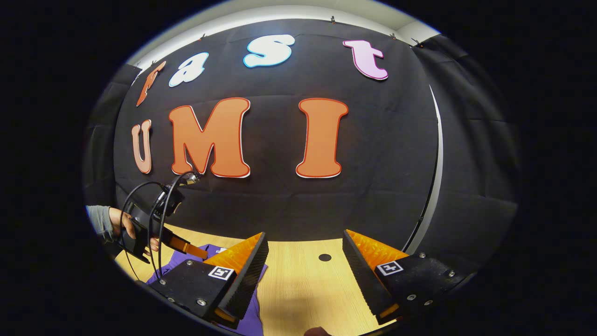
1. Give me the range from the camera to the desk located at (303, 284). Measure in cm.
around 36.8 centimeters
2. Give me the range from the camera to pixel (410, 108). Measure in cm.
around 46.0 centimeters
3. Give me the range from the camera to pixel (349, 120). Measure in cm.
around 46.6 centimeters
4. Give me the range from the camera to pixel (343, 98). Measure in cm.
around 44.1 centimeters
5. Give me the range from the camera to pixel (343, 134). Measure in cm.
around 48.1 centimeters
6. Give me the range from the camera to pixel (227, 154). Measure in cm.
around 45.9 centimeters
